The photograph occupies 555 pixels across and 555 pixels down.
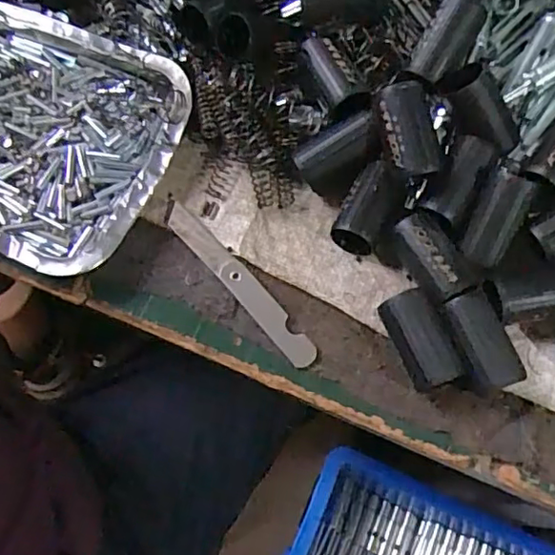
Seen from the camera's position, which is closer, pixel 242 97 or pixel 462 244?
pixel 462 244

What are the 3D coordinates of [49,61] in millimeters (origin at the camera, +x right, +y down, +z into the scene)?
(-179, -169, 448)

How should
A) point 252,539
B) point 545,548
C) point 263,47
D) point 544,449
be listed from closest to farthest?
point 544,449, point 263,47, point 545,548, point 252,539

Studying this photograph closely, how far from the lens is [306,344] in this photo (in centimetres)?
38.4

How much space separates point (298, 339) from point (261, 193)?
0.113 metres

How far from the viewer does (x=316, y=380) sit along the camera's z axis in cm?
37.8

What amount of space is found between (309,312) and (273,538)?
2.003 feet

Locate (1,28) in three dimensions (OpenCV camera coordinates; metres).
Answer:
(-0.221, -0.200, 0.458)

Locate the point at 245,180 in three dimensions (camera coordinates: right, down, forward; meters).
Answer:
(-0.024, -0.072, 0.426)

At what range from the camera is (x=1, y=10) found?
0.454 m

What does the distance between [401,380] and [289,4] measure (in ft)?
0.972

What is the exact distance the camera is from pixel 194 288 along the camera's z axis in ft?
1.319

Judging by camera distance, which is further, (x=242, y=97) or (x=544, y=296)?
(x=242, y=97)

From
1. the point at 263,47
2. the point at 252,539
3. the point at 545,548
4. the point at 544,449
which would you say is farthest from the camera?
the point at 252,539

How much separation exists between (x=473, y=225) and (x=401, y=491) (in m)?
0.308

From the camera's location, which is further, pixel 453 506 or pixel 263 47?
pixel 453 506

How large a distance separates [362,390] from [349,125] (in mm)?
182

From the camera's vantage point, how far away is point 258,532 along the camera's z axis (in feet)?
2.883

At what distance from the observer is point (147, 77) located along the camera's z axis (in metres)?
0.439

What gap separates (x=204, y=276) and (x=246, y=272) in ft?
0.098

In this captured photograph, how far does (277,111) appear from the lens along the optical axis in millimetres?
438

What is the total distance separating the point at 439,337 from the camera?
0.360 m

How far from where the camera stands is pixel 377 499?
22.33 inches
